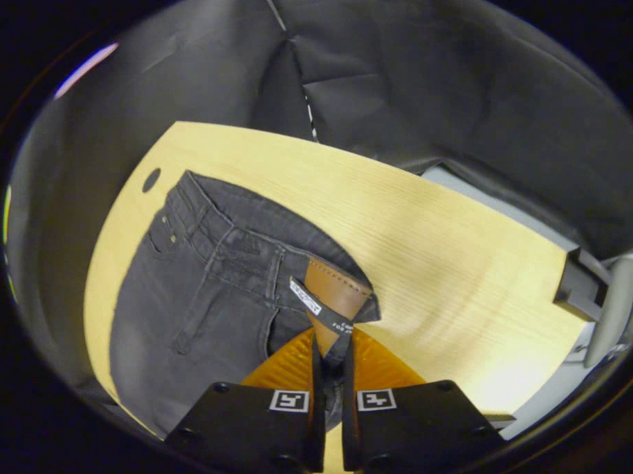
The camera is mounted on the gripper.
**Question:** Depth estimate for the point at (469, 160), please. [cm]
**Answer:** 72.2 cm

**Question:** How far away does the light wooden table seen at (441, 247) sit from the point where this was shot (cm)?
**Answer:** 13.6 cm

**Question:** Estimate the depth separation of the point at (158, 219) relative to the point at (288, 201). [cm]
**Answer:** 5.2 cm

